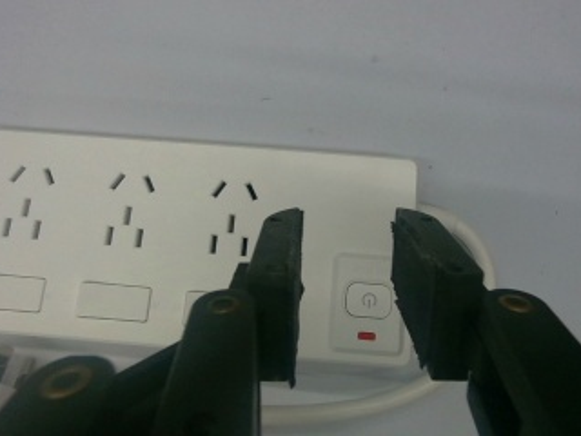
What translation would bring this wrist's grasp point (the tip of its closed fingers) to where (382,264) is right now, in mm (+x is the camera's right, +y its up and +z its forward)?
(21, -10, 43)

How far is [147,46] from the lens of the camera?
208 millimetres

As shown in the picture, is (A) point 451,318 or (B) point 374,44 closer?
(A) point 451,318

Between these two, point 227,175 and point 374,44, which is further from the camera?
point 374,44

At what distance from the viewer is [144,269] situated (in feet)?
0.533

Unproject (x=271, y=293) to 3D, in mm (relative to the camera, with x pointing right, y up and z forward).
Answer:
(-4, -15, 77)

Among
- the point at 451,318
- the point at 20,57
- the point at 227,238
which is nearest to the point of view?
the point at 451,318

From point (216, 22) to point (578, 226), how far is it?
0.676 ft

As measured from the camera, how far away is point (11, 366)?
0.172 metres

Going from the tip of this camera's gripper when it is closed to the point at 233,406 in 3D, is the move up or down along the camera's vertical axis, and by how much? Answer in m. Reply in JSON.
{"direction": "down", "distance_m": 0.016}

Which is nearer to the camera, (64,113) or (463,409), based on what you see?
(463,409)

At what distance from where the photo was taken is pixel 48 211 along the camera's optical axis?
170 millimetres

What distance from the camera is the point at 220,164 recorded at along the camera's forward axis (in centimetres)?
16.9

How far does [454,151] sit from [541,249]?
0.061m

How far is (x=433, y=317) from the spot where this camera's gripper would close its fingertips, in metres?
0.039

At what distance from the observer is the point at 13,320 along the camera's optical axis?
162 millimetres

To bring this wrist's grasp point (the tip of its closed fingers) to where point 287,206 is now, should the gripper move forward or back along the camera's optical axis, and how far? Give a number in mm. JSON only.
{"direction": "forward", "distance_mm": 52}

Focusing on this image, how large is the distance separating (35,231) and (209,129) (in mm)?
87

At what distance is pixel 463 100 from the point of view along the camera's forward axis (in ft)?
0.629

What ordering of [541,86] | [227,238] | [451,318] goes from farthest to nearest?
[541,86] > [227,238] > [451,318]

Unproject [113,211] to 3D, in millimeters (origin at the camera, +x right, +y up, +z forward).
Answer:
(-73, 3, 168)

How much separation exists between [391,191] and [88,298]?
0.427 feet

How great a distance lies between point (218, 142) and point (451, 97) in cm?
11.8

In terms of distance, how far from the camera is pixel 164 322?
6.22 inches

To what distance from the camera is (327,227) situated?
16.0cm

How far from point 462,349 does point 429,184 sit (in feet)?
0.396

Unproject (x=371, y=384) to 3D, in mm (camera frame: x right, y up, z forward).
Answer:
(36, -73, 171)
